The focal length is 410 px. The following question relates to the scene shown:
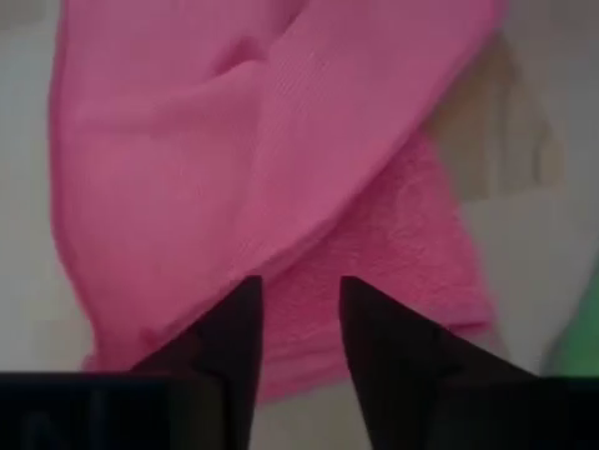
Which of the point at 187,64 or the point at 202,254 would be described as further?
the point at 187,64

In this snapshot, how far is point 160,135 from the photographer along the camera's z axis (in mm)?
177

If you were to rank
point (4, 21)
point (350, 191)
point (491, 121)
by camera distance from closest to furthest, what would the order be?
point (350, 191) → point (491, 121) → point (4, 21)

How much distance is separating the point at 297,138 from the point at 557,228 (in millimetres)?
104

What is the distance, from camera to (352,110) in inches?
6.33

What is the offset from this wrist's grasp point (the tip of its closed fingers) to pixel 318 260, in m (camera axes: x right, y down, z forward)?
(0.004, -0.007, 0.041)

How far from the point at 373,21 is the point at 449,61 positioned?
3.6cm

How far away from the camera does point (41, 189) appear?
18.4 centimetres

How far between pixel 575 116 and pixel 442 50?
61 millimetres

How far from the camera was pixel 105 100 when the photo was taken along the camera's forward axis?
18.7 cm

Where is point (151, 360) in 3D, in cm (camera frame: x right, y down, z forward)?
(-2.3, 2.1, 6.1)

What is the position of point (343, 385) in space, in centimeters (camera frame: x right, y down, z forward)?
(1.5, 5.7, 14.4)

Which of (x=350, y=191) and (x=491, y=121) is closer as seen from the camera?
(x=350, y=191)

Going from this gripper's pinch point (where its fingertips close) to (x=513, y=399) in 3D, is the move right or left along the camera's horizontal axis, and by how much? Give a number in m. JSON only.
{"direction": "right", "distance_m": 0.021}

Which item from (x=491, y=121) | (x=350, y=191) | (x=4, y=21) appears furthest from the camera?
(x=4, y=21)

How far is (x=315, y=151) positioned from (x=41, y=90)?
0.157 metres

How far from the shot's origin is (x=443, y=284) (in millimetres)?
147

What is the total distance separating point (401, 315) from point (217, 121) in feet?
0.410

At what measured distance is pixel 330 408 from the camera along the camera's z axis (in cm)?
14.2

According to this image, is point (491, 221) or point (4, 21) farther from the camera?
point (4, 21)

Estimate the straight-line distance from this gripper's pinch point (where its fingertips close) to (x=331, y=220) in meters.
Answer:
0.046

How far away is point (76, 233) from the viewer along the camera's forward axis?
16.8 cm

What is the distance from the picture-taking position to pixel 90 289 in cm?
16.0

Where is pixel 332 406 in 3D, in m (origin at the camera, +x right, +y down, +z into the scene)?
(0.011, 0.064, 0.142)

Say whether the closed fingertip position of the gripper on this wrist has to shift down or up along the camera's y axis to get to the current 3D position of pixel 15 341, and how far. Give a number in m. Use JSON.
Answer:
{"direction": "down", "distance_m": 0.029}

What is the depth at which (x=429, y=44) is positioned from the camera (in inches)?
6.65

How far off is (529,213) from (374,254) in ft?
0.207
